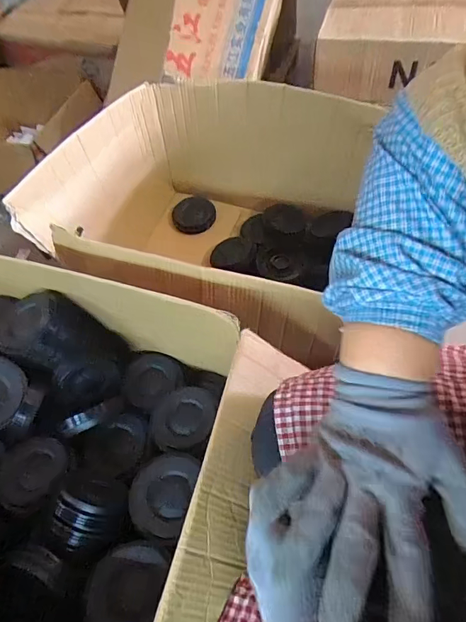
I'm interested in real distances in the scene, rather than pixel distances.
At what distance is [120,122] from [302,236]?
0.512 meters

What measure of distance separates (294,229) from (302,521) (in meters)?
0.905

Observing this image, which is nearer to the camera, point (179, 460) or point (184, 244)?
point (179, 460)

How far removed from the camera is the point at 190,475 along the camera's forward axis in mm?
610

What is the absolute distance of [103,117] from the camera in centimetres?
85.5

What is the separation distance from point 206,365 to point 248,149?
1.989 feet

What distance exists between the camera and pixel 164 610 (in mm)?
401

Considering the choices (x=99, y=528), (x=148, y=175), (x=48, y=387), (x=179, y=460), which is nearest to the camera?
(x=99, y=528)

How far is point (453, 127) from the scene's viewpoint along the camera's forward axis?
0.245m

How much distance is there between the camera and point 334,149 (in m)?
1.014

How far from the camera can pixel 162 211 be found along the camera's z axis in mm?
1186

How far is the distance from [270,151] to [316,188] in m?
0.182

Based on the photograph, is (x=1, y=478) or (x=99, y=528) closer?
(x=99, y=528)

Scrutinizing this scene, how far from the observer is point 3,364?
66.8 centimetres

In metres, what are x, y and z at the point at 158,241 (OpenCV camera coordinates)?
(-0.227, -0.212, 1.219)

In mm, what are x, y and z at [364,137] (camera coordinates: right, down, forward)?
(312, -412, 955)

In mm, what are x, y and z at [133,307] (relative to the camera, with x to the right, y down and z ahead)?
(-165, -6, 666)

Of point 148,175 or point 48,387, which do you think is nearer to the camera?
point 48,387

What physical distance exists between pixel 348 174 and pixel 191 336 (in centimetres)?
68.8

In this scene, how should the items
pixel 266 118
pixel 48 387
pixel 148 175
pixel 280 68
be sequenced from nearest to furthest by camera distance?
pixel 48 387 < pixel 266 118 < pixel 148 175 < pixel 280 68

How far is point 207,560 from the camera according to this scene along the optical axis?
1.455 ft

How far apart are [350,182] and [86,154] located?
686mm

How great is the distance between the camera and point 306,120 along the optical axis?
0.949m
